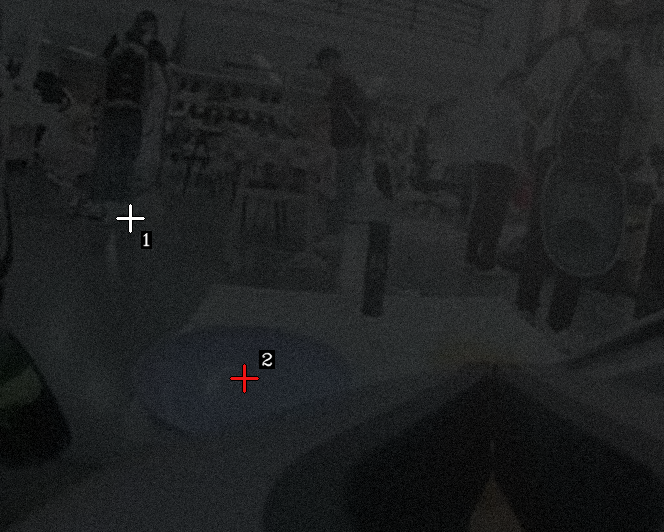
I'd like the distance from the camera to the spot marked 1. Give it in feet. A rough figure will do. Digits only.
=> 10
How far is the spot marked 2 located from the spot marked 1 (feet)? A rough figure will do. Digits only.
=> 10
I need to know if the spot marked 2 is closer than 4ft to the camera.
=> yes
